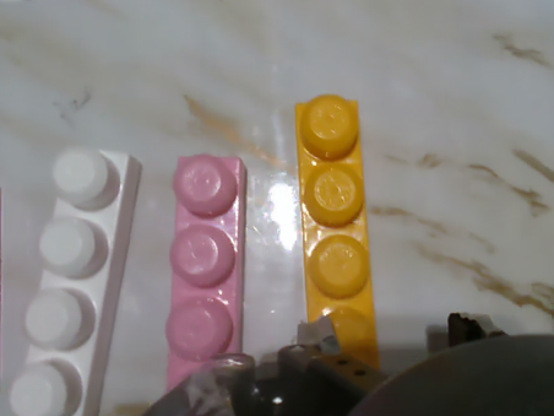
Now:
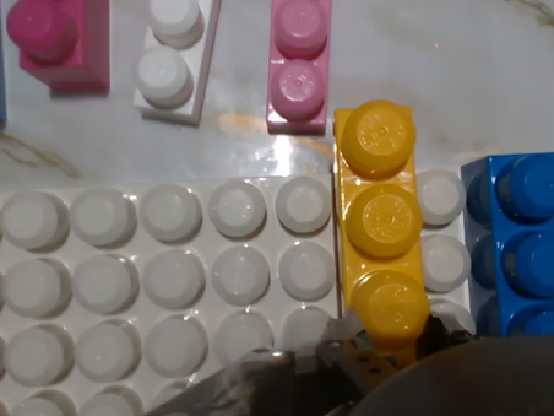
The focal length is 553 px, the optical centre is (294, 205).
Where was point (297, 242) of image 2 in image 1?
out of view
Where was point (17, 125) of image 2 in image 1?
out of view
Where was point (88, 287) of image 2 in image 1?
out of view
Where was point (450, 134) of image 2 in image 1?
out of view
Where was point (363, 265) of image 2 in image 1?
moved
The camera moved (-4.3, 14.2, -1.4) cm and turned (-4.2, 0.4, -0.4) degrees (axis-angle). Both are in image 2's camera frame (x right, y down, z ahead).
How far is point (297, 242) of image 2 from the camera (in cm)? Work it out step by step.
Same point in image 1: out of view, so can't triangulate
Depth ≈ 25.3 cm
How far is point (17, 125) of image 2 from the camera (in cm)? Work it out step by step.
Same point in image 1: out of view, so can't triangulate
Depth ≈ 28.8 cm
